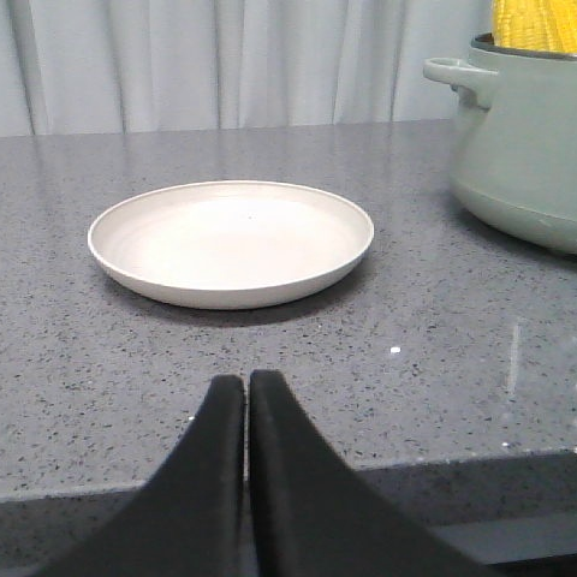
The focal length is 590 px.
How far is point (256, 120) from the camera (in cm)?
81.8
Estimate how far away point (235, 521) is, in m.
0.07
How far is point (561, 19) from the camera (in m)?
0.47
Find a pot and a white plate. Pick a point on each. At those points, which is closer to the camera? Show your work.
Pot: at (547, 162), depth ≈ 37.8 cm
White plate: at (228, 243), depth ≈ 43.9 cm
Comparison: 37.8 < 43.9
Closer: pot
